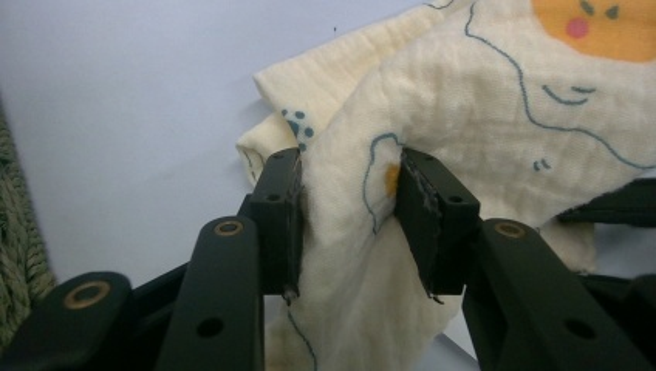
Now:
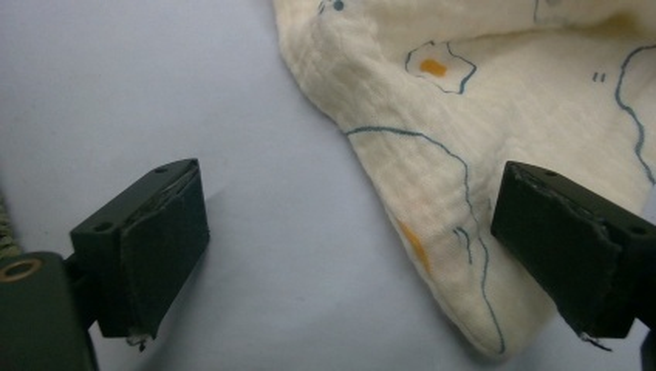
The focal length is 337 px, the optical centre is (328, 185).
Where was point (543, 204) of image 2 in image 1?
on the gripper
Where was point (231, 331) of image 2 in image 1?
out of view
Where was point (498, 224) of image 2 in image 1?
on the gripper
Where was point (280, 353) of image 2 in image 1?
out of view
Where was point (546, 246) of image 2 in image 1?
on the gripper
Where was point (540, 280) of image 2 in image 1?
on the gripper
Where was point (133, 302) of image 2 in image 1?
on the gripper
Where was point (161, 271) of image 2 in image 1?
on the gripper
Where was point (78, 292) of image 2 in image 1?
on the gripper
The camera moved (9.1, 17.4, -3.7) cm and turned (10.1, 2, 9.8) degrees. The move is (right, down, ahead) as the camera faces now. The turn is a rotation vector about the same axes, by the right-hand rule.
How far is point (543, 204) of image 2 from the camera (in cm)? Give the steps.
Match in image 1: it moves with the camera, so can't triangulate
Depth by eye ≈ 8.9 cm
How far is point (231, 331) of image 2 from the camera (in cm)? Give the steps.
Match in image 1: out of view, so can't triangulate
Depth by eye ≈ 8.8 cm
